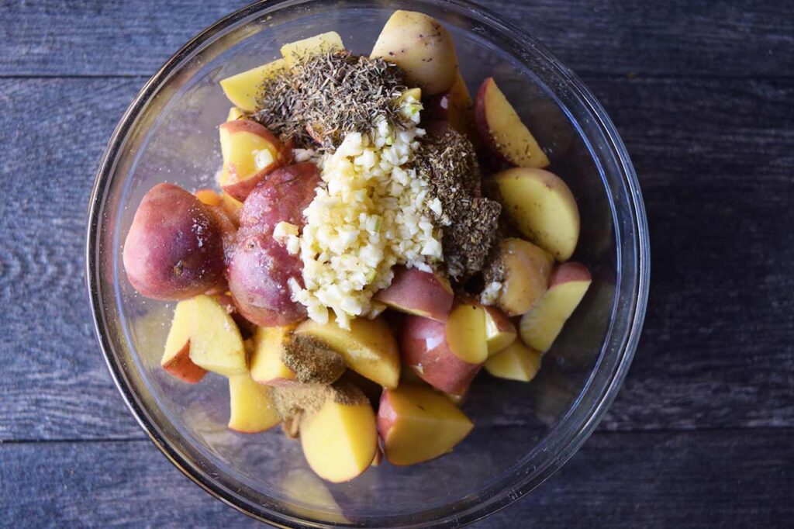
How much distance separates the camera from the point at (368, 80)?
A: 0.238 m
B: 0.372 m
B

How far is the halved potato seen at (540, 209) from me, looking through this camera?
A: 0.402 m
B: 1.240 m
C: 0.706 m
A

Which of the point at (695, 406) or the point at (478, 273) is the shorter distance from the camera?
A: the point at (695, 406)
B: the point at (478, 273)
B

How distant is the yellow potato seen at (360, 347) from the halved potato seen at (540, 209)?
A: 0.062 m
B: 0.103 m
B

Measure the point at (478, 273) to the potato seen at (173, 245), straight line.
A: 0.196 m
B: 0.132 m
B

